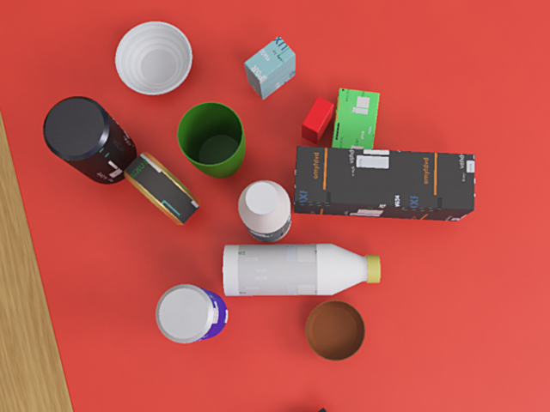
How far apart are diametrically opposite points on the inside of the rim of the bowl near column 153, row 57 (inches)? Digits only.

3.3

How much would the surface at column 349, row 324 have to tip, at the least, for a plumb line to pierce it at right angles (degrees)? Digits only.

0

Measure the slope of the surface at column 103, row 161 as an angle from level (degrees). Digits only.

90

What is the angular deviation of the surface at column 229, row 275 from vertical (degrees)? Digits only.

73

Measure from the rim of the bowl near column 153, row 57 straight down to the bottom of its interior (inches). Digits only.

1.0

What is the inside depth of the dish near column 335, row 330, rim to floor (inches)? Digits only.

0.7

